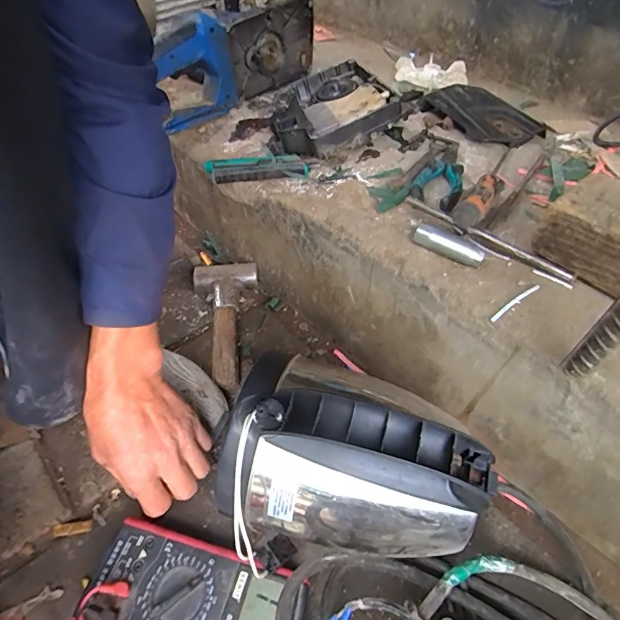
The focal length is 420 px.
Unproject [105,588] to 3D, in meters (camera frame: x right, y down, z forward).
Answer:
(-0.168, 0.229, 0.347)

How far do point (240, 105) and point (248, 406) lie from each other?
22.00 inches

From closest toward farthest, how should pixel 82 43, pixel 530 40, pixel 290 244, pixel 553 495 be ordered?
pixel 82 43 → pixel 553 495 → pixel 290 244 → pixel 530 40

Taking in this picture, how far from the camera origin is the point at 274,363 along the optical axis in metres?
0.391

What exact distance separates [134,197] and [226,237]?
0.346 m

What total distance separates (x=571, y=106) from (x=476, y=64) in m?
0.202

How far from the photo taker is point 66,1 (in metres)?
0.240

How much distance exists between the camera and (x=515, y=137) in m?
0.615

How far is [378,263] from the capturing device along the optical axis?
441 millimetres

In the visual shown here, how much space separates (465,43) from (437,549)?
86.2cm

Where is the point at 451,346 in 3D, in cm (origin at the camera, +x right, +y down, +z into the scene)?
(14.2, 3.7, 42.5)

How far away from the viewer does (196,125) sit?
0.655m

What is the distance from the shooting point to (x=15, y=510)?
1.387 feet

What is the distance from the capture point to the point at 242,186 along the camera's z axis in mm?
580

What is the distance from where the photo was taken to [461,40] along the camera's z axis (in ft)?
2.630

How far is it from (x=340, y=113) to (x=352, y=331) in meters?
0.293

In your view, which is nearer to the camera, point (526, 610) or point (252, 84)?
point (526, 610)

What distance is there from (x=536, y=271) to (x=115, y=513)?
48.3cm

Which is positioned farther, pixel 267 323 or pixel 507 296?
pixel 267 323

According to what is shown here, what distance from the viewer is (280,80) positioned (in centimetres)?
76.4

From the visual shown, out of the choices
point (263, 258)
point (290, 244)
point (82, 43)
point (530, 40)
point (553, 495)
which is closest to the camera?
point (82, 43)

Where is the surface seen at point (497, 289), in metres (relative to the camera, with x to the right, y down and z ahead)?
(0.175, -0.019, 0.395)

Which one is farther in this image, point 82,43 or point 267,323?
point 267,323
